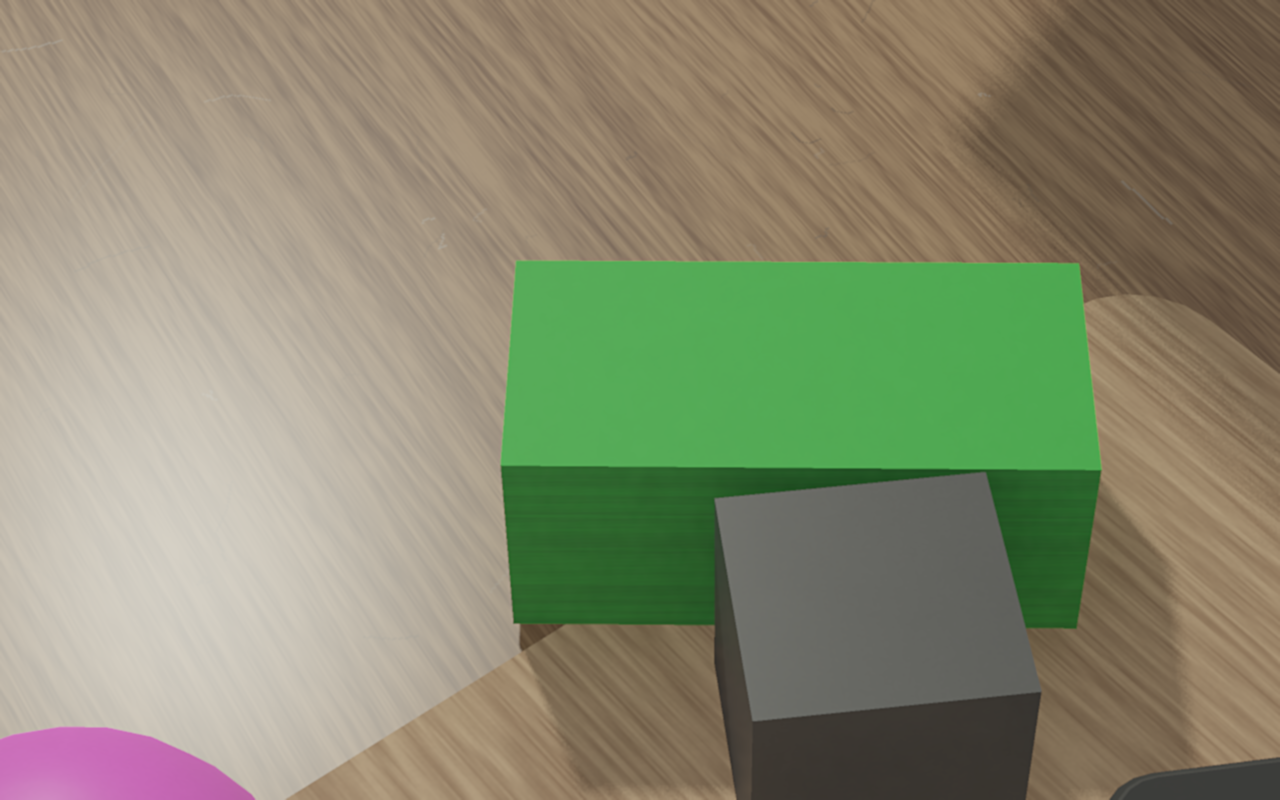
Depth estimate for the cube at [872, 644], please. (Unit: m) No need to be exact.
About 0.40 metres
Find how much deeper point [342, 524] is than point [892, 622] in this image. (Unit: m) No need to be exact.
About 0.07 metres
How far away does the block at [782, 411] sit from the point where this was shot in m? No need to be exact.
About 0.43 metres
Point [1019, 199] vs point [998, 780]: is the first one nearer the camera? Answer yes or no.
No
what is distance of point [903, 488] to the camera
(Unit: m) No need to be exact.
About 0.42 metres
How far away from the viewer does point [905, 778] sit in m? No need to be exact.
About 0.41 metres
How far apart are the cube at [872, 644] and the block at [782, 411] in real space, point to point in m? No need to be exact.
About 0.05 metres
